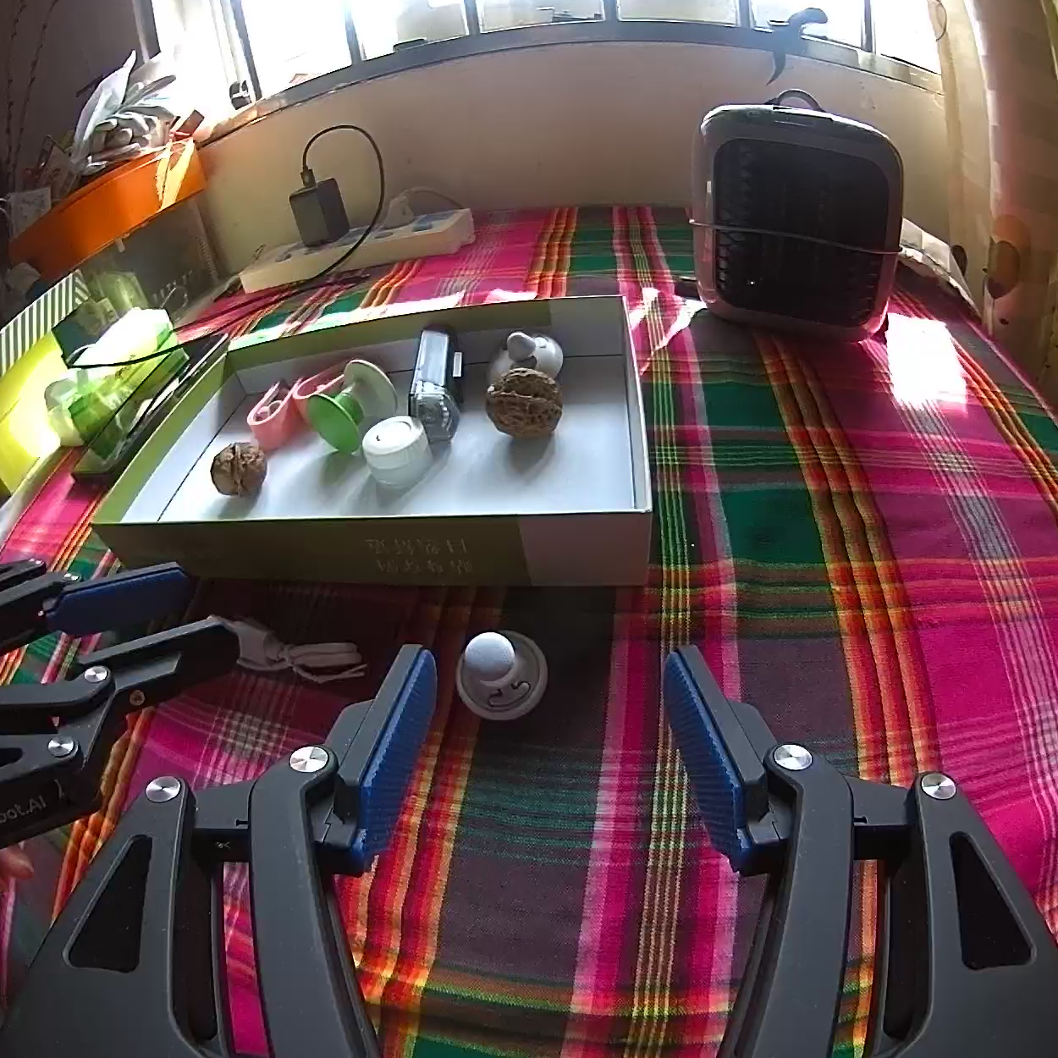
Input: Which would the camera see as farther away: the white round knob at x=489, y=658 or the green-sided box at x=564, y=525?
Output: green-sided box
